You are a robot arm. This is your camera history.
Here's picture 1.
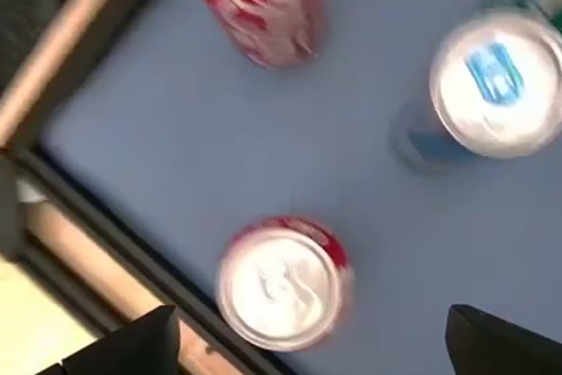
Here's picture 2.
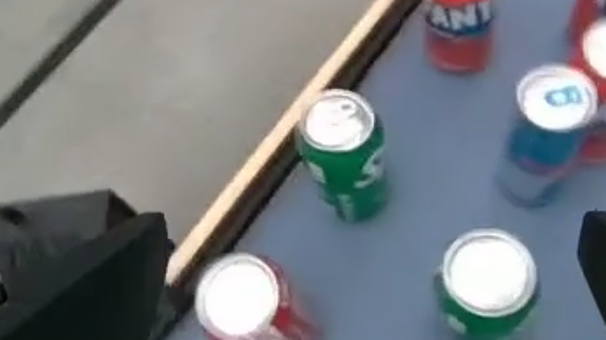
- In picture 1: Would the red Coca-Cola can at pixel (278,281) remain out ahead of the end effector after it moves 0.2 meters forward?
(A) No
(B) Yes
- A
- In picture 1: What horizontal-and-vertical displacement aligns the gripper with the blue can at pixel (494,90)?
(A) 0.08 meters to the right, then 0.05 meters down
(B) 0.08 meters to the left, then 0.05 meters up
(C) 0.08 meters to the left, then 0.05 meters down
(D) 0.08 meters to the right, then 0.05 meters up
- D
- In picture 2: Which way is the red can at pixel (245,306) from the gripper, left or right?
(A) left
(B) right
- A
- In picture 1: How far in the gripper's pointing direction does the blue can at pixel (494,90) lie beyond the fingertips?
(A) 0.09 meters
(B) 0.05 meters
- A
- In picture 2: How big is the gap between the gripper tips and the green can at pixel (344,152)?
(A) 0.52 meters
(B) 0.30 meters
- B
